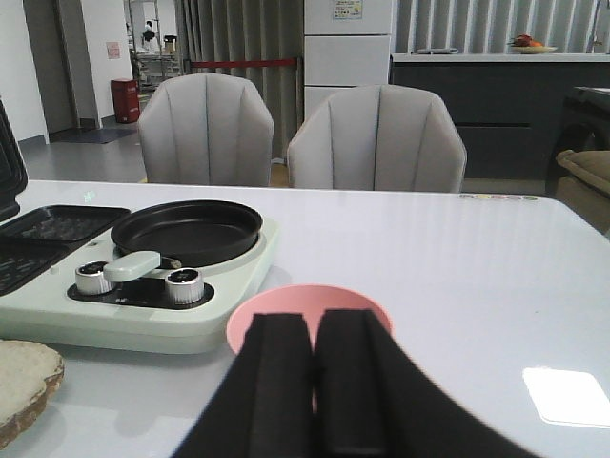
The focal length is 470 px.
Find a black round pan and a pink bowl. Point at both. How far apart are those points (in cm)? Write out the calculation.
Black round pan: at (197, 233), depth: about 56.4 cm
Pink bowl: at (306, 300), depth: about 42.8 cm
Gap in the image plane: about 14.1 cm
Depth gap = 56.4 - 42.8 = 13.6 cm
Distance = sqrt(gap in the image plane^2 + depth gap^2) = sqrt(14.1^2 + 13.6^2) = 19.6 cm
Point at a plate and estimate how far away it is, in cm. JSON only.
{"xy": [526, 50], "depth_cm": 312.7}
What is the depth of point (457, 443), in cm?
6.6
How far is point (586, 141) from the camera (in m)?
1.768
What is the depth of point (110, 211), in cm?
63.0
